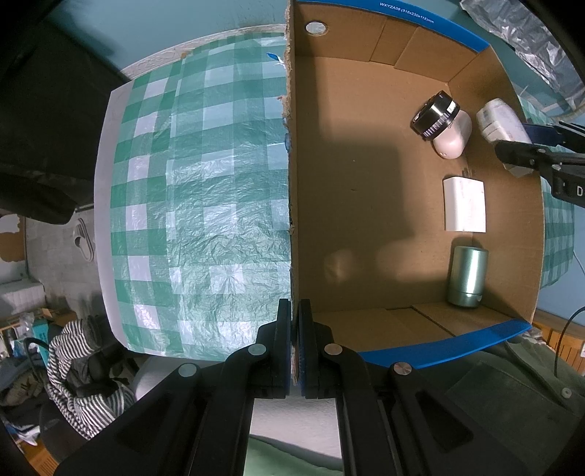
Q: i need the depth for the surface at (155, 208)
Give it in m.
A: Depth: 0.210 m.
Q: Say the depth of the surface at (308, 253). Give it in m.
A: Maybe 0.209 m.
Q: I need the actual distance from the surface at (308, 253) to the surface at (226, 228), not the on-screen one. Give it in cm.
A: About 8.3 cm apart.
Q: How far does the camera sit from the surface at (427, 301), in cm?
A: 21.0 cm from the camera.
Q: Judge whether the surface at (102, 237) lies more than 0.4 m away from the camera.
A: No
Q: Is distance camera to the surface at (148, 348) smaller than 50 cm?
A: Yes
